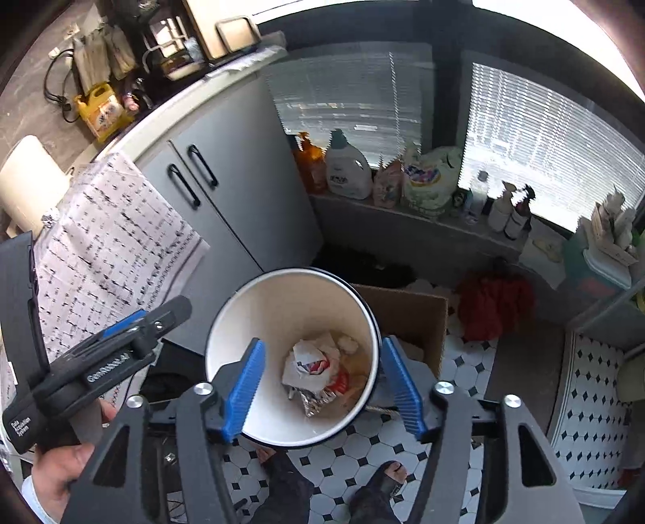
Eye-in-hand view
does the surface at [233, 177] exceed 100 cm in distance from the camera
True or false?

False

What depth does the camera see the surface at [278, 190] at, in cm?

72.9 cm

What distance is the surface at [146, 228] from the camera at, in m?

0.371 m

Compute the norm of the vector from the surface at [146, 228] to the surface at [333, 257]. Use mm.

847 mm

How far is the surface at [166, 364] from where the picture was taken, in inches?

19.7 in

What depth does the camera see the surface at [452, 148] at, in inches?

21.5 in

